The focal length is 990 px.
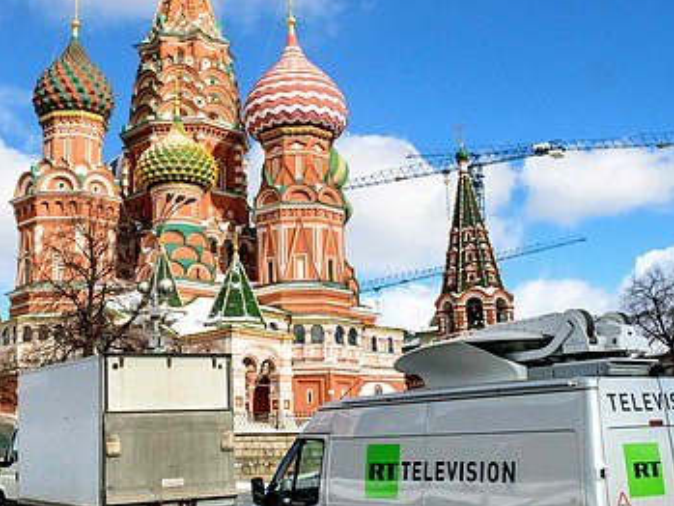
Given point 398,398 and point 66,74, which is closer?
point 398,398

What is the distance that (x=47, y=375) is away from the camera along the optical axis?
15.8m

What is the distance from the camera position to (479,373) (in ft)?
30.0

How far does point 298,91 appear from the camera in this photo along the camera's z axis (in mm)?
60912

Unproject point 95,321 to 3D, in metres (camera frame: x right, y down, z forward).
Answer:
(-8.77, 2.49, 35.51)

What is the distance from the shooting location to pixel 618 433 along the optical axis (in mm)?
7603

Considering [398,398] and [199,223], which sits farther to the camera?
[199,223]

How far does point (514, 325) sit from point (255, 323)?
41048mm

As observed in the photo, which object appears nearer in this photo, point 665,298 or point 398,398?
point 398,398

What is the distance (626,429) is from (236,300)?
4344cm

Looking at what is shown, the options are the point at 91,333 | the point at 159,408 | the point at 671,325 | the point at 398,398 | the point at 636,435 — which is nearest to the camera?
the point at 636,435

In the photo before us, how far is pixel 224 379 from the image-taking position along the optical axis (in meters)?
15.3

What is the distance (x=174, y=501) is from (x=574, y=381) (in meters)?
8.20

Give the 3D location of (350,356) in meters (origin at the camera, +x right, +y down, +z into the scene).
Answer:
(0.73, 5.76, 55.23)

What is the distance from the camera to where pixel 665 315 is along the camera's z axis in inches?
1866

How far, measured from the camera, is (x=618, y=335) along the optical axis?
8.94m

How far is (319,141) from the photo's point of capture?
61.4 metres

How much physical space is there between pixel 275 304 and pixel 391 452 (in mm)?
47633

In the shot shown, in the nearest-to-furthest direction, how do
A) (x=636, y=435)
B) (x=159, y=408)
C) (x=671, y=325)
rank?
(x=636, y=435) → (x=159, y=408) → (x=671, y=325)

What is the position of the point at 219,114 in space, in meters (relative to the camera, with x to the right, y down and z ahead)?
(-7.79, -9.11, 65.07)

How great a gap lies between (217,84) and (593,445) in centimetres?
6049

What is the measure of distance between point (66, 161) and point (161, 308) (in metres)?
39.2

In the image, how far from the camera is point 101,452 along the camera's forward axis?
1376cm
